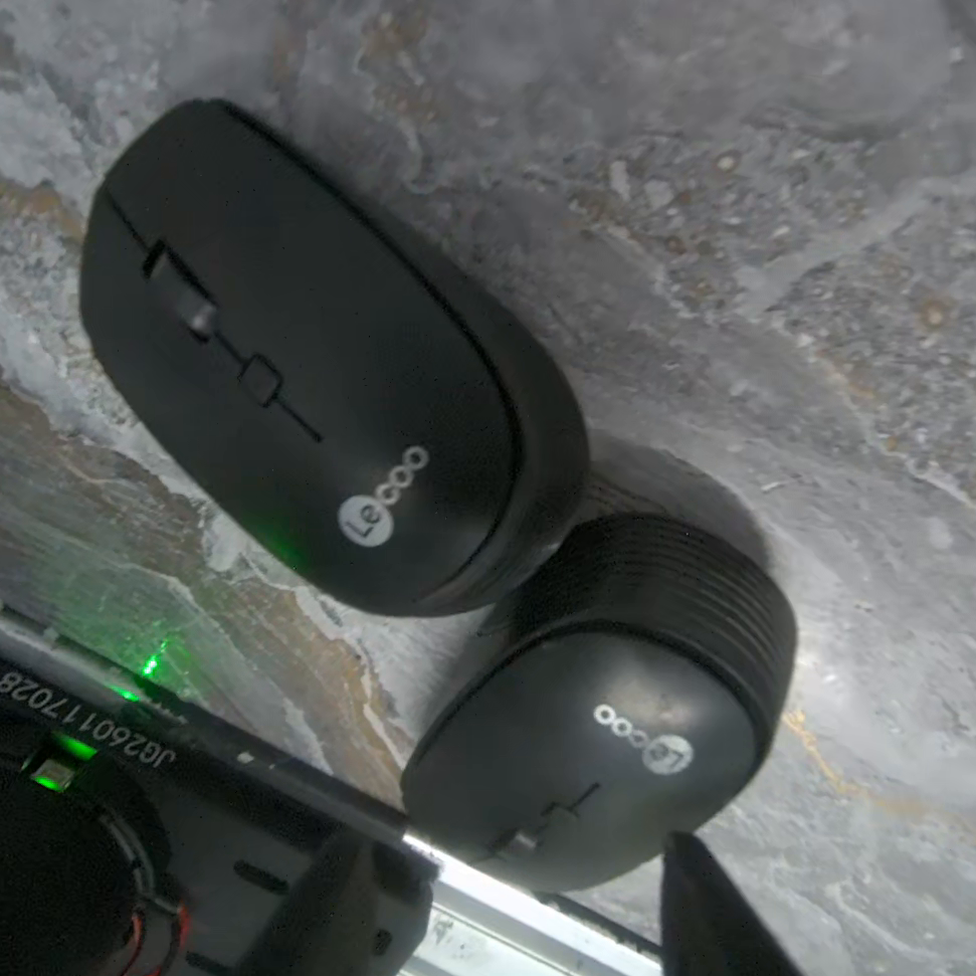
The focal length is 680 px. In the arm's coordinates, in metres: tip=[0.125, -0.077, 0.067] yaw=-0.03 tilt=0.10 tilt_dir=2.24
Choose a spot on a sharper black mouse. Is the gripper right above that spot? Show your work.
Sharper black mouse: at (607, 719)
Where the gripper would land: (532, 707)
Gap right in the image ≈ 0.014 m
Gap up in the image ≈ 0.000 m
Image right, in the arm's axes = (cos(yaw), sin(yaw)) = (cos(-0.03), sin(-0.03)) = (1.000, -0.030)
Image up, in the arm's axes = (-sin(yaw), cos(yaw)) = (0.030, 1.000)
Move = gap right · image right + gap up · image up = 0.014 · (1.000, -0.030) + 0.000 · (0.030, 1.000) = (0.014, 0.000) m
Goal = tip + move = (0.125, -0.077) + (0.014, 0.000) = (0.139, -0.077) m
Length of the move = √(0.014² + 0.000²) = 0.014 m
Lined up (within 0.02 m)? 0.014 < 0.02, so yes
